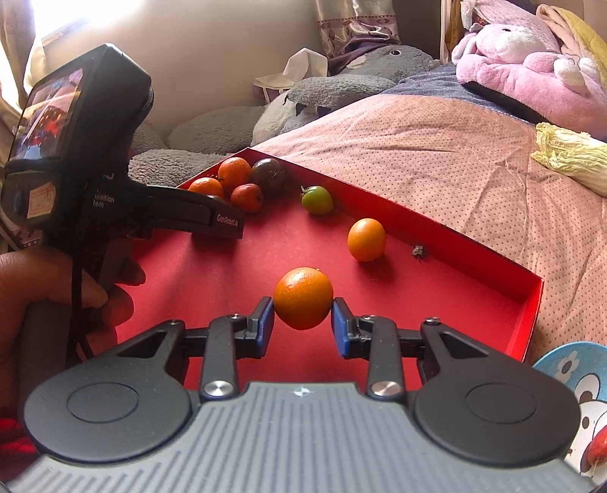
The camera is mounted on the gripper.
Compare the point at (269, 20) with the mandarin near (302, 298): which one is closer to the camera? Answer in a sentence.
The mandarin near (302, 298) is closest.
Estimate the camera's range to the pink bedspread near (436, 152). Use mm. Answer in a sentence.
I'd say 318 millimeters.
Which is nearer to us in this shot, the point at (292, 31) or the red tray near (448, 243)? Answer in a sentence.
That's the red tray near (448, 243).
Could you figure out which of the point at (506, 379) and the point at (474, 49) is farther away? Tell me briefly.
Probably the point at (474, 49).
Distance from the mandarin near (302, 298) to the red tray near (448, 243)? Use mm. Tell me briefly.
Roughly 134 millimeters.
